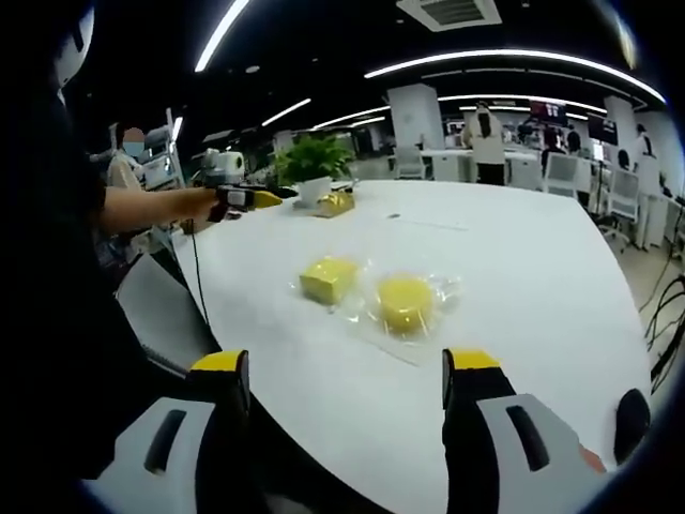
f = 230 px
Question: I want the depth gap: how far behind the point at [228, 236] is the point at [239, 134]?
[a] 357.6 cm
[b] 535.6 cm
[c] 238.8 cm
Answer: [a]

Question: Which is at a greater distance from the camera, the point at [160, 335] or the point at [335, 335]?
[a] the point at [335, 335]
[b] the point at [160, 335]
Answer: [a]

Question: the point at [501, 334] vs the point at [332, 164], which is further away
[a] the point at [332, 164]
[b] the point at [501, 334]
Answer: [a]

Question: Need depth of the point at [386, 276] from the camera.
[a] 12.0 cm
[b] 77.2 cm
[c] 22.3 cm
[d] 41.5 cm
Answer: [d]

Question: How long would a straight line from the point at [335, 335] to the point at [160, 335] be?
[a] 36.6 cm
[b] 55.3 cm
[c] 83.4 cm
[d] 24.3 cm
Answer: [d]

